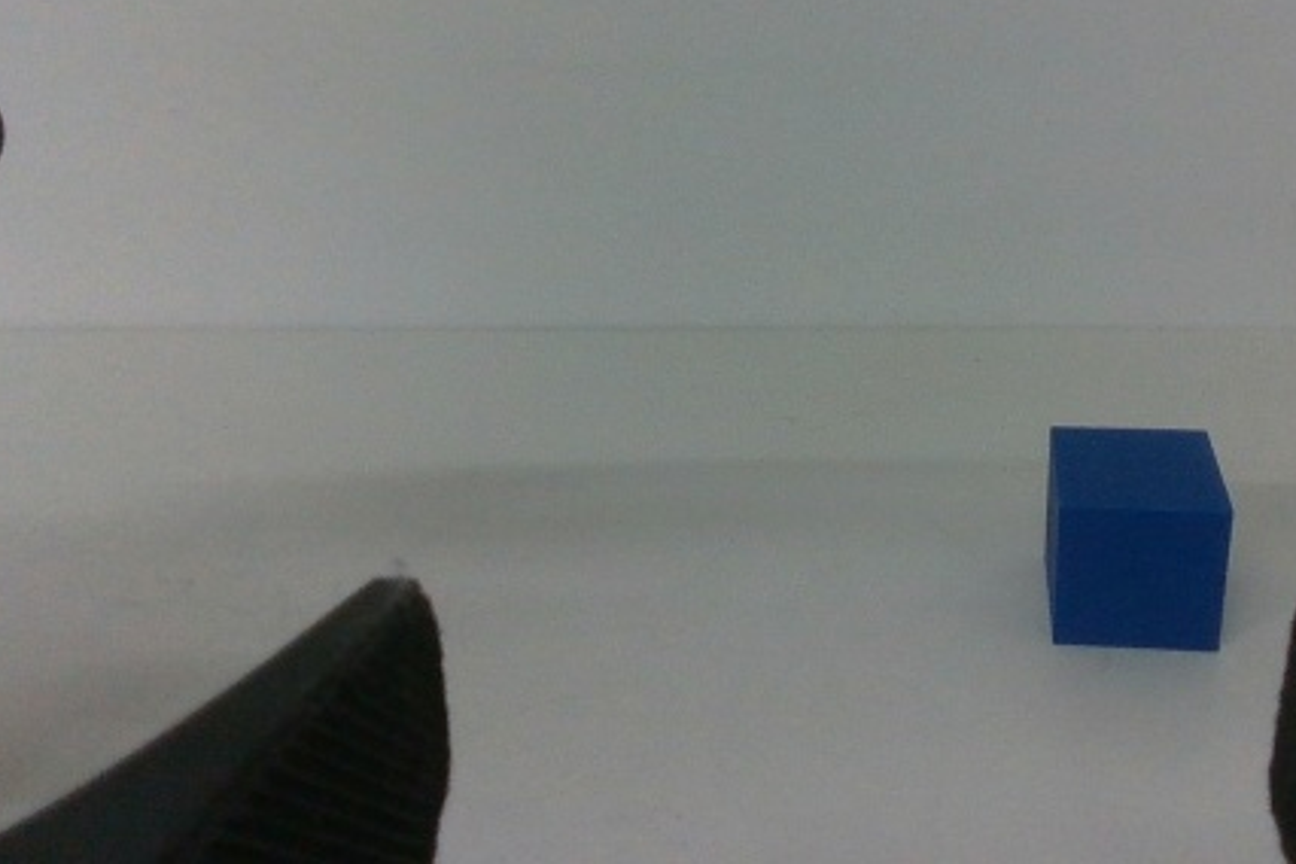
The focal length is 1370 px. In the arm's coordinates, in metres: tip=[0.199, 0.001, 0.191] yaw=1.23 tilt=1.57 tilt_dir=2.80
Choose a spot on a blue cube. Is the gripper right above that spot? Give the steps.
Blue cube: pixel (1136, 494)
Where the gripper would land: below the picture
Offset right in the picture ~ 0.093 m
Offset up in the picture ~ 0.274 m
Picture right, in the arm's axes = (cos(yaw), sin(yaw)) = (cos(1.23), sin(1.23)) = (0.334, 0.942)
Picture up, in the arm's axes = (-sin(yaw), cos(yaw)) = (-0.942, 0.334)
Move = offset right * picture right + offset up * picture up = 0.093 * (0.334, 0.942) + 0.274 * (-0.942, 0.334) = (-0.227, 0.179) m
Goal = tip + move = (0.199, 0.001) + (-0.227, 0.179) = (-0.028, 0.180) m
Length of the move = sqrt((-0.227)**2 + 0.179**2) = 0.289 m
Lined up (within 0.02 m)? 0.289 >= 0.02, so no
